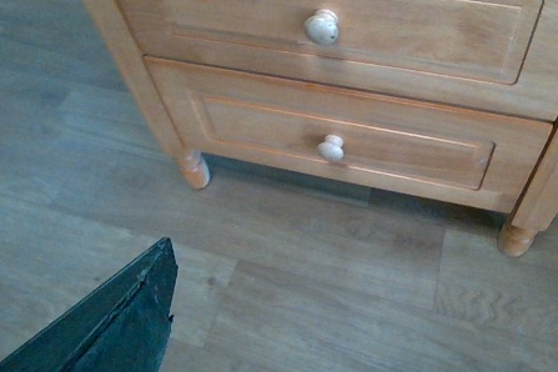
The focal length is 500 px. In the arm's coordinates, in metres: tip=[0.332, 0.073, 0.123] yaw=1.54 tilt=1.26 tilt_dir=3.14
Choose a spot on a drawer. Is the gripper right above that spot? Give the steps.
Drawer: at (410, 146)
Spot straight below the gripper: below the image
Gap right in the image ≈ 0.048 m
Gap up in the image ≈ 0.257 m
Image right, in the arm's axes = (cos(yaw), sin(yaw)) = (cos(1.54), sin(1.54)) = (0.031, 1.000)
Image up, in the arm's axes = (-sin(yaw), cos(yaw)) = (-1.000, 0.031)
Move = gap right · image right + gap up · image up = 0.048 · (0.031, 1.000) + 0.257 · (-1.000, 0.031) = (-0.256, 0.056) m
Target = tip + move = (0.332, 0.073) + (-0.256, 0.056) = (0.076, 0.129) m
Distance to move = √((-0.256)² + 0.056²) = 0.262 m
Lined up (within 0.02 m)? 0.262 ≥ 0.02, so no
